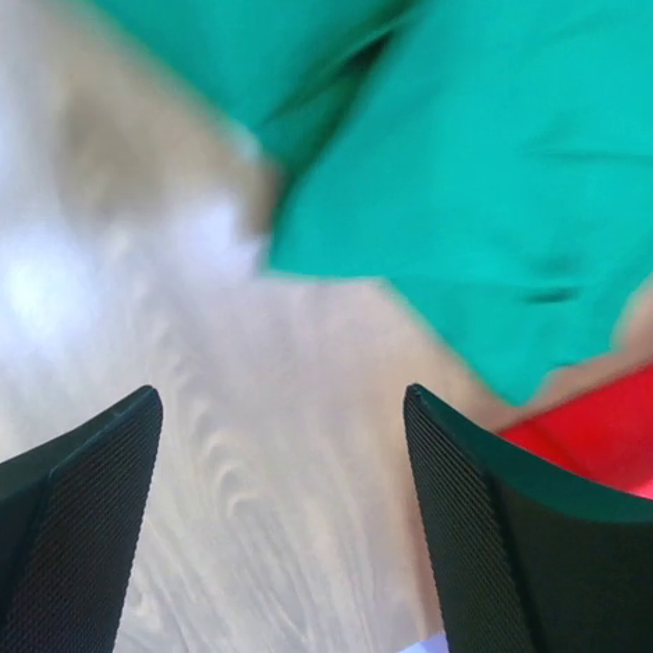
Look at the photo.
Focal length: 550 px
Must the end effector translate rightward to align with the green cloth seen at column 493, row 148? Yep.
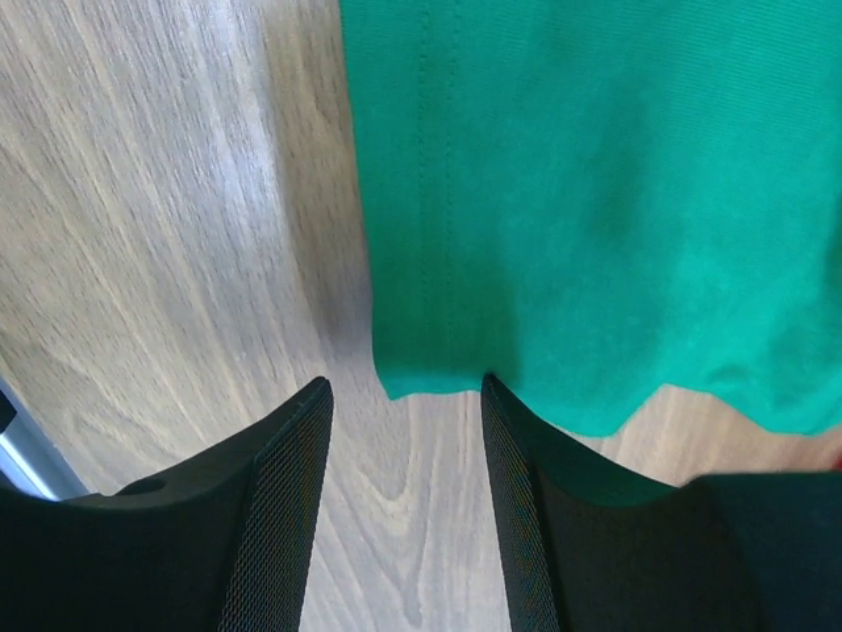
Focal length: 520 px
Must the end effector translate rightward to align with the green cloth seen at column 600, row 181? Yep.
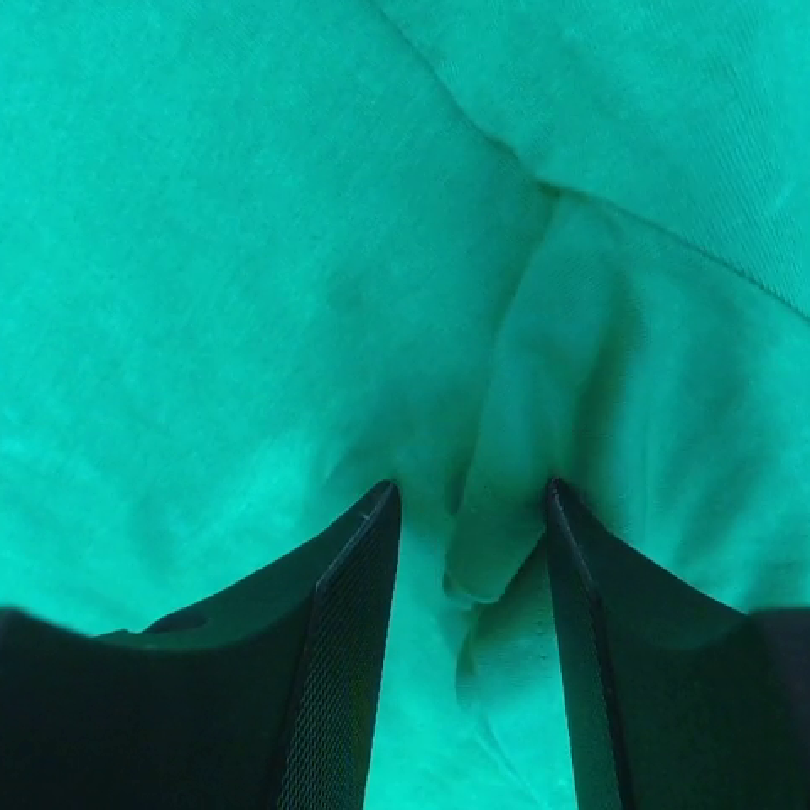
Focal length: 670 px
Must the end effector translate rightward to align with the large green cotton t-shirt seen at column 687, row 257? Yep.
